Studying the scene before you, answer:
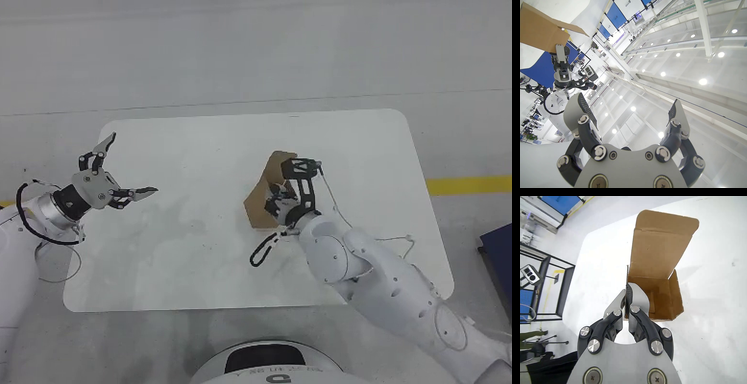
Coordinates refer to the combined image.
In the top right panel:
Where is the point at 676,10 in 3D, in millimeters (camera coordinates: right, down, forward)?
(2639, -4916, 4482)

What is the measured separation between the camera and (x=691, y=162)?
0.202ft

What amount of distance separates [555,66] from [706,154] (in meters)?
4.104

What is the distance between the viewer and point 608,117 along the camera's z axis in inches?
264.21

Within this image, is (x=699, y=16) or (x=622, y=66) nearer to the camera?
(x=699, y=16)

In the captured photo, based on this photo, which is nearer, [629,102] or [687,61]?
[687,61]

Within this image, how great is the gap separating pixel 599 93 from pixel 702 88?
8076 mm

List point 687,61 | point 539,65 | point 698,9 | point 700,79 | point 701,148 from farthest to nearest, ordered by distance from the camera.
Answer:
point 687,61 > point 700,79 > point 701,148 > point 698,9 > point 539,65

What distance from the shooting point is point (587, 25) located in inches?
143.05

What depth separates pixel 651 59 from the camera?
250.75 inches

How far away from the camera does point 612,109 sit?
6.873 m

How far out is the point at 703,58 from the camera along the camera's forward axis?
11.590 feet

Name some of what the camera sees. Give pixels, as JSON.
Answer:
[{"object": "carton", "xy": [541, 34]}]

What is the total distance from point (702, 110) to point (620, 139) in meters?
4.475

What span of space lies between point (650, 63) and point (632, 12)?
3.264 meters

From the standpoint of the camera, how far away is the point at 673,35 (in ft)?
17.832

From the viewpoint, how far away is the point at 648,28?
641.0 cm

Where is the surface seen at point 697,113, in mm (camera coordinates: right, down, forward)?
(2505, 642, 3078)
